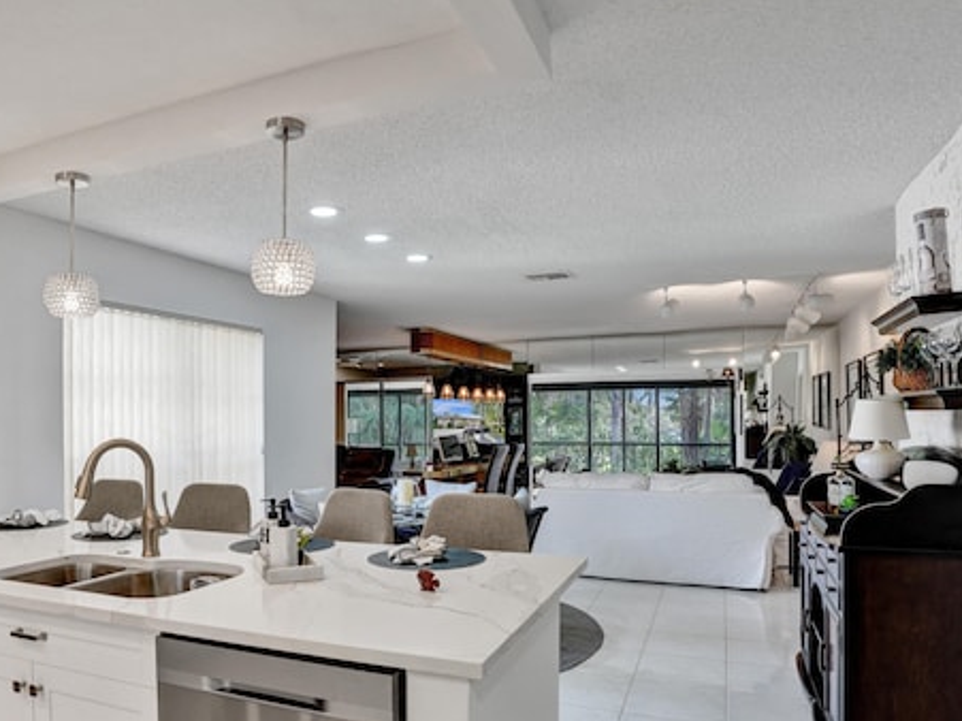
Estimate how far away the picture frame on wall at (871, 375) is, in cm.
585.2
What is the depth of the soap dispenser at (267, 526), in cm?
222.5
